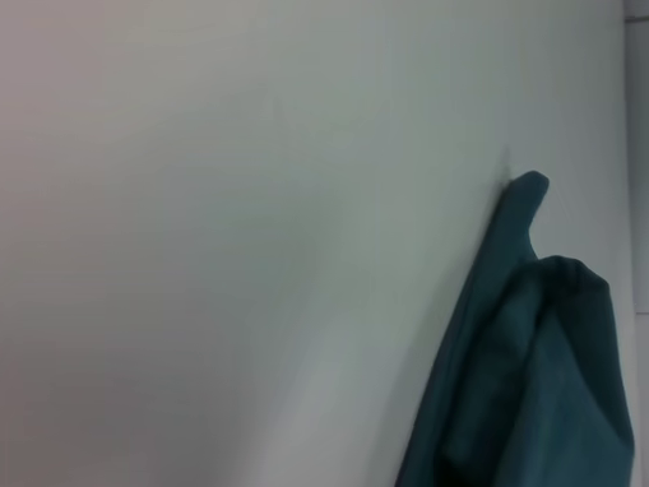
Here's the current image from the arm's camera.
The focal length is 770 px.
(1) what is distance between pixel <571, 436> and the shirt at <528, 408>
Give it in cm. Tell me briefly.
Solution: It's about 2.7 cm.
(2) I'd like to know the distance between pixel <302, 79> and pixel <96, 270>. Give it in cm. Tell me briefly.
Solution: Approximately 7.7 cm.
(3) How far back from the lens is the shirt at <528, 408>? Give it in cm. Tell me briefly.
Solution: The shirt at <528, 408> sits about 25.4 cm away.
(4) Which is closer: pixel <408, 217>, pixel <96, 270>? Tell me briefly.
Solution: Pixel <96, 270> is closest.
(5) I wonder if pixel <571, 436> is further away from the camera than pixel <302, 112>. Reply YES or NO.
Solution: YES
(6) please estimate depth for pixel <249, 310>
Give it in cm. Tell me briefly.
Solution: Looks like 15.2 cm.
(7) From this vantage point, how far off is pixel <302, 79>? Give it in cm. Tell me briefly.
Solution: Around 17.4 cm.
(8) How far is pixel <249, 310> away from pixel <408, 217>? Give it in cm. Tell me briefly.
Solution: About 9.6 cm apart.
